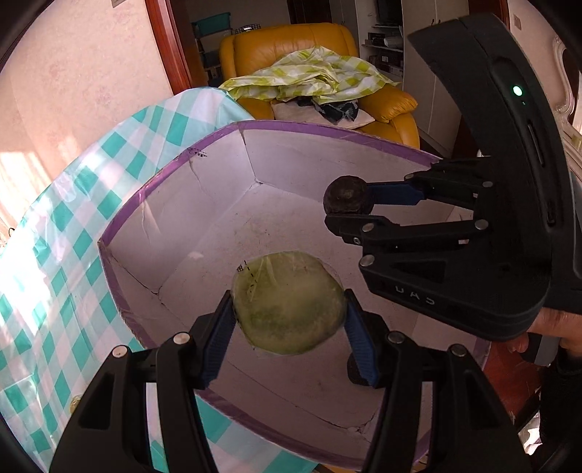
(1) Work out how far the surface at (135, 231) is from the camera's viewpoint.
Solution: 21.1 centimetres.
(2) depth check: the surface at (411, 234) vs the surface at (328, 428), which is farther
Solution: The surface at (328, 428).
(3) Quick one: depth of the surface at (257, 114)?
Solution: 86.4 centimetres.
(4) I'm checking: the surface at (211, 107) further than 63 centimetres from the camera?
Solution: No.
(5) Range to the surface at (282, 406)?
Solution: 16.4 centimetres.
